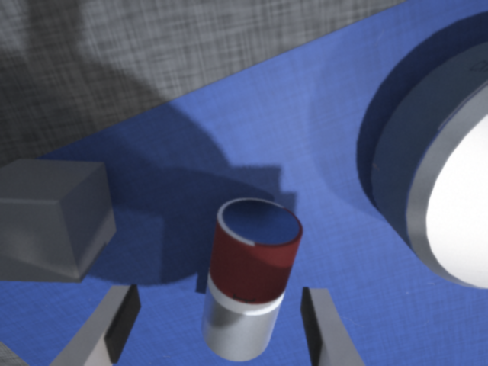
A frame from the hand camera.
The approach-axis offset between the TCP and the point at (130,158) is 3 cm.
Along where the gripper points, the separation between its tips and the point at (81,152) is 3 cm.
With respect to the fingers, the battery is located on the right.
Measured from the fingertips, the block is 6 cm away.
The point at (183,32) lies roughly 10 cm from the fingertips.
